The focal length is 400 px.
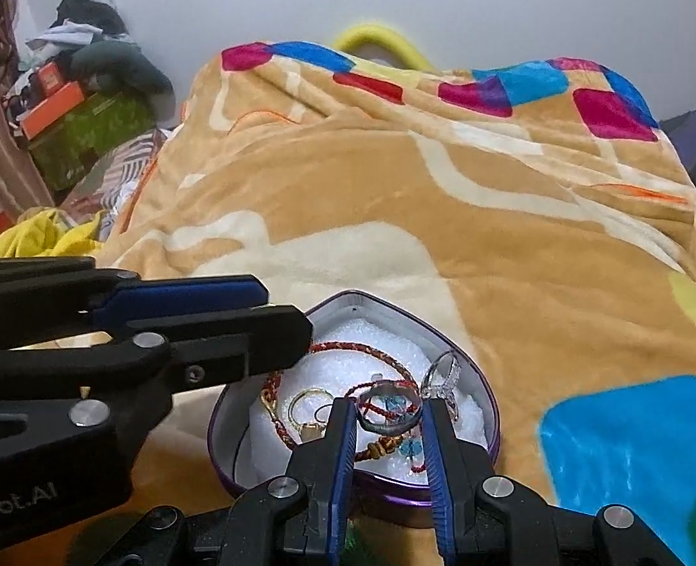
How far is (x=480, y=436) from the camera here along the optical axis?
11.7cm

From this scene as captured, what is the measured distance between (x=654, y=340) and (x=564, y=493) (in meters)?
0.09

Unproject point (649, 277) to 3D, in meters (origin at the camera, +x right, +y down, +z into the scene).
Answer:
(0.170, -0.007, 0.179)

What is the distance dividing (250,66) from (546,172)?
455mm

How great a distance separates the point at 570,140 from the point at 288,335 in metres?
0.49

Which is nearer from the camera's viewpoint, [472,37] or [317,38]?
[472,37]

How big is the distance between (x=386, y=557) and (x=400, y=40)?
1.35 m

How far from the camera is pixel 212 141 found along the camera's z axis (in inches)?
19.80

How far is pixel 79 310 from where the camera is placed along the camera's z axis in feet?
0.34

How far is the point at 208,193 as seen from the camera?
0.31m

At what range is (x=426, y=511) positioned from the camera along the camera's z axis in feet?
0.37

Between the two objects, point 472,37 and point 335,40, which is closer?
point 472,37

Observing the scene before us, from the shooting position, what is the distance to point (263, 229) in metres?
0.26

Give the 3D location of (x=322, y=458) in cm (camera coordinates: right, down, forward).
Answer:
(-0.7, 4.1, 8.8)

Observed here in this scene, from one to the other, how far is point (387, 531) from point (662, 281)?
19.7cm

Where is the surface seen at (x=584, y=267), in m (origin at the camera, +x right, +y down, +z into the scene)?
(0.130, -0.011, 0.192)

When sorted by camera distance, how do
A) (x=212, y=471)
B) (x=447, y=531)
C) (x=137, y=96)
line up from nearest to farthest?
1. (x=447, y=531)
2. (x=212, y=471)
3. (x=137, y=96)

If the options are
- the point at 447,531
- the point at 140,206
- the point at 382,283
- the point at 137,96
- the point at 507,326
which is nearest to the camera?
the point at 447,531

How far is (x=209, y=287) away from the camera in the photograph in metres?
0.12

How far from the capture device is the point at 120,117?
4.547 ft

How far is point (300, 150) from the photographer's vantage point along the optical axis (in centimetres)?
29.0

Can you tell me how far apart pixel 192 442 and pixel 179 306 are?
78mm

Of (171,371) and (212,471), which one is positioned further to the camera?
(212,471)
